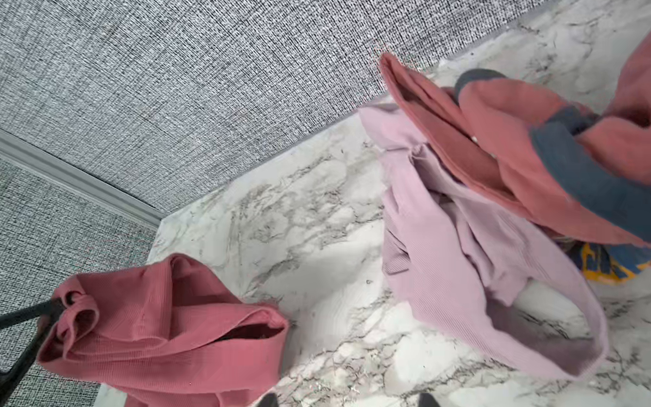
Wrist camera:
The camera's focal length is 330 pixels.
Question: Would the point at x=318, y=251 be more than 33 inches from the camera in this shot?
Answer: No

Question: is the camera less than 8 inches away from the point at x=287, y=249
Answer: No

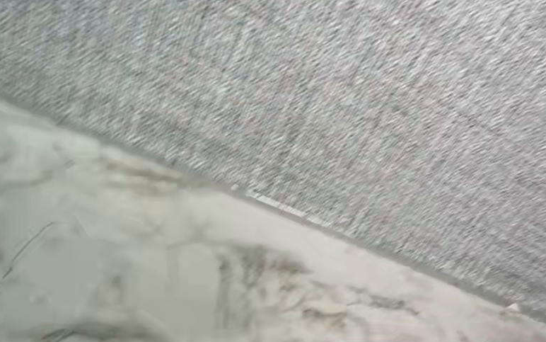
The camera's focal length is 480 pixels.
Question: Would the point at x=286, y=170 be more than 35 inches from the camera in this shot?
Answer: No

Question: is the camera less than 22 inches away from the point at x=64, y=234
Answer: Yes

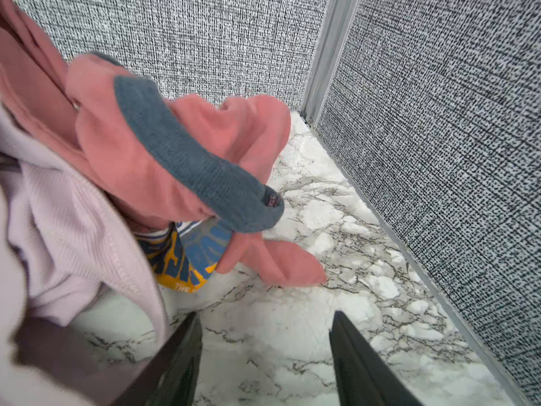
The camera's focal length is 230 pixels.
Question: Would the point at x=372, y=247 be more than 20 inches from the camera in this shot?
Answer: No

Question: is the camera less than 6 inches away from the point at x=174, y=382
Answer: Yes

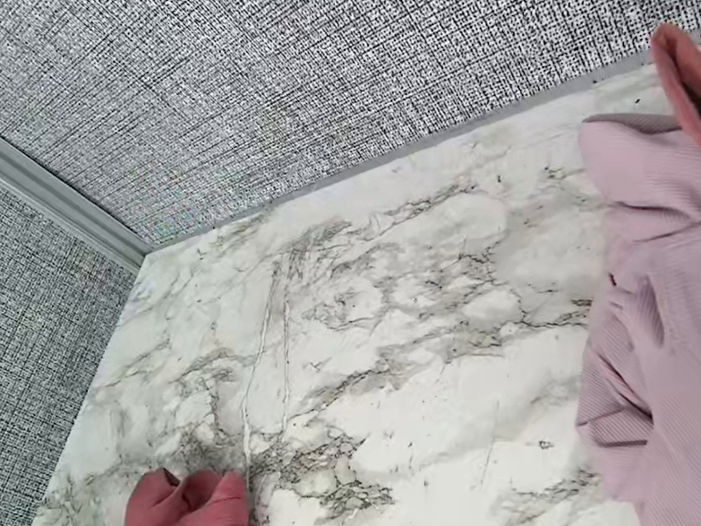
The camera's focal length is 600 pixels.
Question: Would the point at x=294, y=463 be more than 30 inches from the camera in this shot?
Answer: No

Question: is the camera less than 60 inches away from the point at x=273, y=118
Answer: Yes

